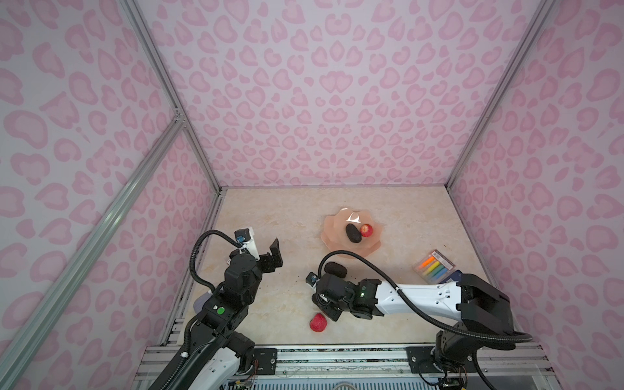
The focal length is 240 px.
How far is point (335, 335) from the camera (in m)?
0.80
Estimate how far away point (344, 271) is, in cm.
91.6
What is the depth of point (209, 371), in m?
0.57
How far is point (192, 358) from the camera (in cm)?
46.2
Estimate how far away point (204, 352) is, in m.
0.47
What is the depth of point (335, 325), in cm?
82.1
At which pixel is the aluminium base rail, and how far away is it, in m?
(390, 362), 0.760 m
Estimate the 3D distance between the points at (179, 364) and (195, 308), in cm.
42.4
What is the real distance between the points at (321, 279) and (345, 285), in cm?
7.2
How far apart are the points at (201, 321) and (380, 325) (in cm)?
57.0
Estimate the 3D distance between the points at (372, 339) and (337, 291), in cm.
32.7
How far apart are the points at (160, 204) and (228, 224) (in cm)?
29.3
